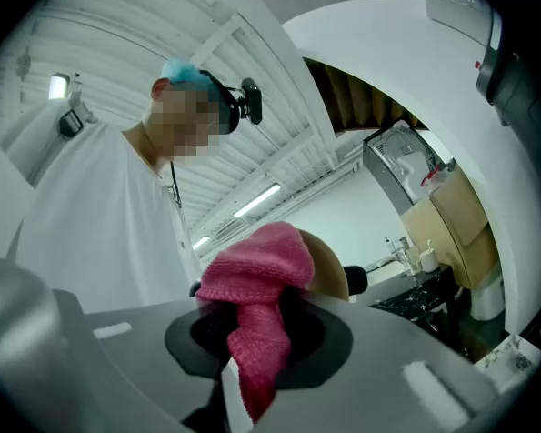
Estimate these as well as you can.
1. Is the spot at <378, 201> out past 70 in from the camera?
Yes.
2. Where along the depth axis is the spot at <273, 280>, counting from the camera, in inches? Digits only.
3.3
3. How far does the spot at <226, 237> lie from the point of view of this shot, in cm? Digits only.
389.7
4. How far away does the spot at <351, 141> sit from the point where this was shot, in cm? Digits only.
224.7
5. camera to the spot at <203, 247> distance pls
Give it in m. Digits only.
4.102
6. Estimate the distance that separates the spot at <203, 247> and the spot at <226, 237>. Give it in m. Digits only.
0.994
